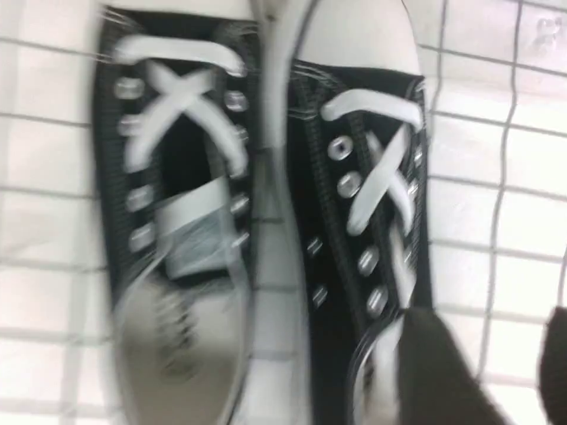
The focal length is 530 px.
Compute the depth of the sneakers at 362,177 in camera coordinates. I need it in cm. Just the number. 23.0
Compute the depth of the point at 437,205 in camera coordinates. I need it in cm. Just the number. 32.1
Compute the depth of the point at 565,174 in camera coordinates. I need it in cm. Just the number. 32.8
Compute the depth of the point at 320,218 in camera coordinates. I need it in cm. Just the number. 24.4
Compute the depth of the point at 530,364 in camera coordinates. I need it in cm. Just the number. 32.4
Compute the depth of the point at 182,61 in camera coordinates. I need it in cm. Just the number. 24.5
